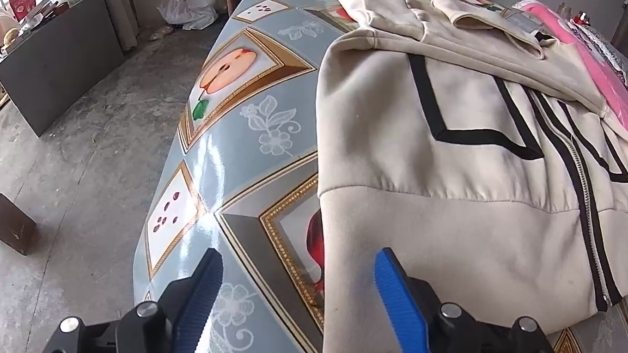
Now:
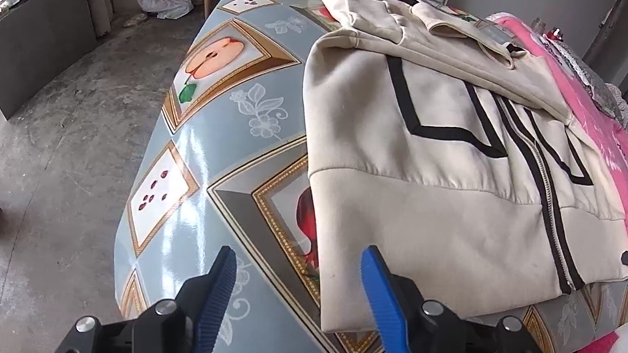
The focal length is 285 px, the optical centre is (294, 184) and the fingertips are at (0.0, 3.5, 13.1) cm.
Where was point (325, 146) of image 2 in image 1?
[336, 162]
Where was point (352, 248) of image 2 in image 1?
[362, 278]
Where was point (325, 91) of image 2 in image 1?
[338, 99]
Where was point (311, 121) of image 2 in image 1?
[322, 134]
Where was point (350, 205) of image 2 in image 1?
[362, 228]
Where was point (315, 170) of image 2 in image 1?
[325, 189]
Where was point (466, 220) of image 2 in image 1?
[496, 237]
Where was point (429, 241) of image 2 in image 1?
[451, 265]
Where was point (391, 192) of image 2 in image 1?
[409, 210]
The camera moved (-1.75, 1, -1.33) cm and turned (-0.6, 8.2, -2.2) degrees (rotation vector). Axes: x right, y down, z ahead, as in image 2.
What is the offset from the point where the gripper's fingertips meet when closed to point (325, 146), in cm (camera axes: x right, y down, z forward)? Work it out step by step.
Match in image 1: (336, 162)
Lens distortion: small
Without the rotation = (336, 162) rotated by (0.6, -8.2, 2.2) degrees = (296, 160)
Parallax in x = 296 - 325 = -29 px
Pixels from centre = 296 - 294 = 2 px
Depth = (focal length × move right - pixels from centre × move ahead) / parallax = (285 × (-1.75) - 2 × (-1.33)) / (-29) = (-498.75 - (-2.66)) / (-29) = -496.09 / (-29) = 17.1 cm
Right of the camera = (x - centre x) × depth / focal length = (325 - 294) × 17.1 / 285 = 1.9 cm
Down from the camera = (y - centre y) × depth / focal length = (146 - 184) × 17.1 / 285 = -2.3 cm
From the fingertips = (right, down, depth) - fingertips = (1.9, -2.3, 17.1) - (0.0, 3.5, 13.1) = (1.9, -5.8, 4.0) cm
Between the fingers? no
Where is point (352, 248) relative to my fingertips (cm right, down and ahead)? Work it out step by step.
Match in image 1: (362, 278)
Lens distortion: small
Without the rotation = (362, 278) rotated by (0.6, -8.2, 2.2) degrees = (316, 274)
Parallax in x = 316 - 352 = -36 px
Pixels from centre = 316 - 294 = 22 px
Depth = (focal length × move right - pixels from centre × move ahead) / parallax = (285 × (-1.75) - 22 × (-1.33)) / (-36) = (-498.75 - (-29.26)) / (-36) = -469.49 / (-36) = 13.0 cm
Right of the camera ≈ 2.7 cm
Down from the camera ≈ 3.1 cm
From the fingertips = (right, down, depth) - fingertips = (2.7, 3.1, 13.0) - (0.0, 3.5, 13.1) = (2.7, -0.4, -0.1) cm
Between the fingers? maybe
